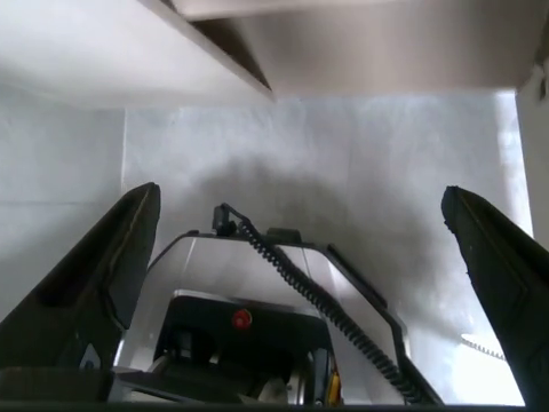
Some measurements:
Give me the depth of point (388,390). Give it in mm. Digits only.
501
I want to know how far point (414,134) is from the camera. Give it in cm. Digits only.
69.2
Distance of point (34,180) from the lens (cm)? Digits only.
71.2
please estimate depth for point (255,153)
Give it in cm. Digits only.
80.7
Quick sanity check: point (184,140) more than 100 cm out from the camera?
Nope.
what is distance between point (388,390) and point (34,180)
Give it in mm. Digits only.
713
